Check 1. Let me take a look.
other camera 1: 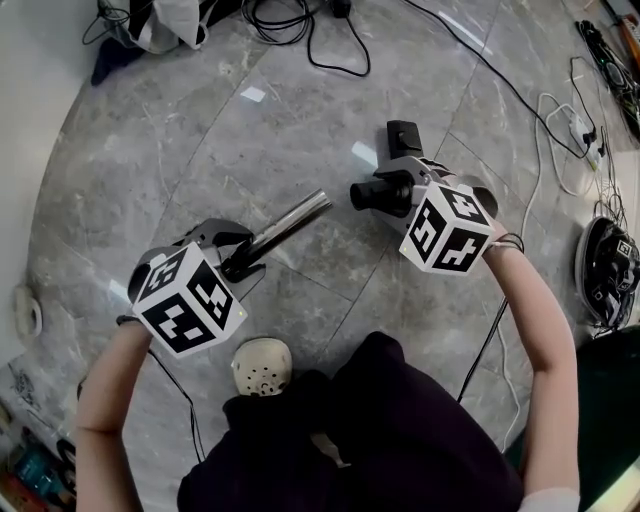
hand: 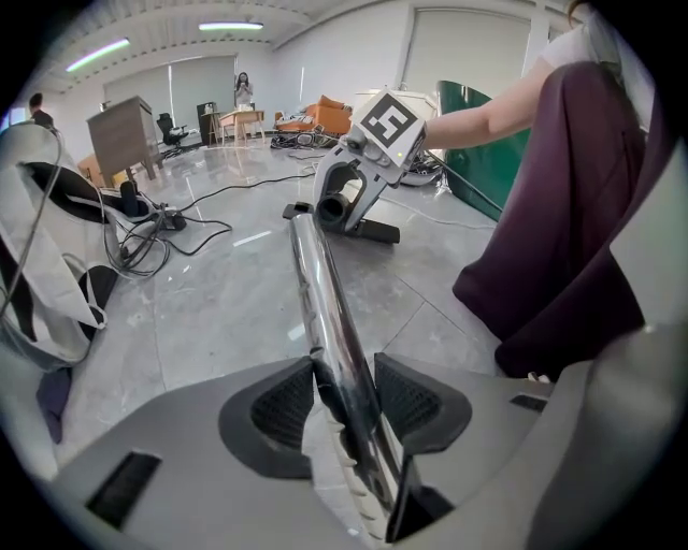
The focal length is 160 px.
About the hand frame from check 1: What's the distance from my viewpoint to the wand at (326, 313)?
Roughly 10.4 centimetres.
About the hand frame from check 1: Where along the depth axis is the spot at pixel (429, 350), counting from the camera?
The spot at pixel (429, 350) sits about 21.4 centimetres away.
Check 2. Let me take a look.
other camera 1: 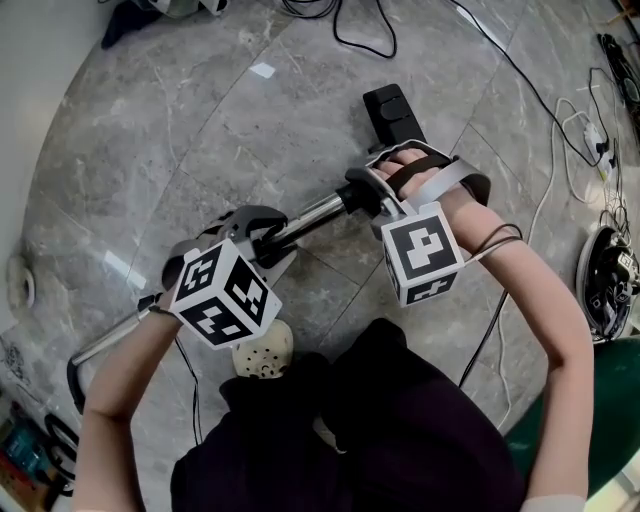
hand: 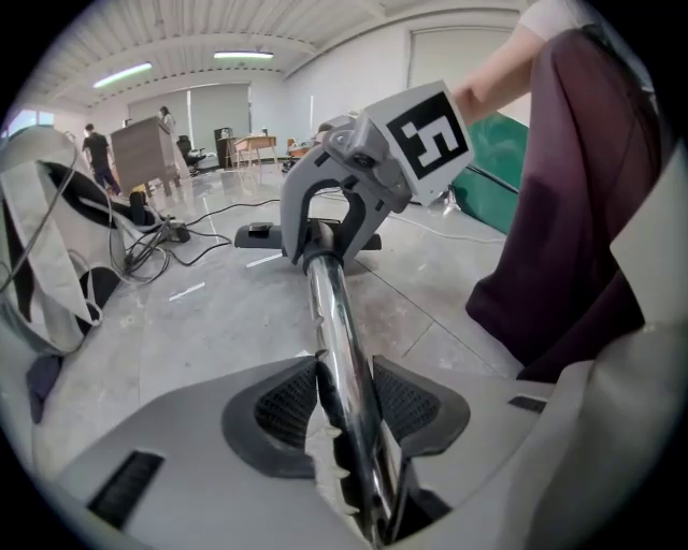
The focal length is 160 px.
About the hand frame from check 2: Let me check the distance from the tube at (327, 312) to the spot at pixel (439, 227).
Close to 62.7 centimetres.
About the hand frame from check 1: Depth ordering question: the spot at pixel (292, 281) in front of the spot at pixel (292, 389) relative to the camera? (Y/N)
N.
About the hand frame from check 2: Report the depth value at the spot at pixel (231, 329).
Close to 19.0 centimetres.
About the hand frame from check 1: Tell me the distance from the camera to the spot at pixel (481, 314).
It's roughly 25.4 centimetres from the lens.
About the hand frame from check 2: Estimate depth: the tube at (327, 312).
Around 10.8 centimetres.
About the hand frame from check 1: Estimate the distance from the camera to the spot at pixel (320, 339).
9.6 centimetres from the camera.
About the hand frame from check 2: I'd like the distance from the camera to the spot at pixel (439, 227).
It's about 55.7 centimetres away.
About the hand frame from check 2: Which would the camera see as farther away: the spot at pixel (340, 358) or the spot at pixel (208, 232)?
Probably the spot at pixel (208, 232).
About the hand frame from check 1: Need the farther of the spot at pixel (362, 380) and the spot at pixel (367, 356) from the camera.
The spot at pixel (367, 356) is further away.
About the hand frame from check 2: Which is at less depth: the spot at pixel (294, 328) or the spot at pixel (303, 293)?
The spot at pixel (294, 328) is nearer.
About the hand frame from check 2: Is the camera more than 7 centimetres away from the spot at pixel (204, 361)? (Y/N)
Y.
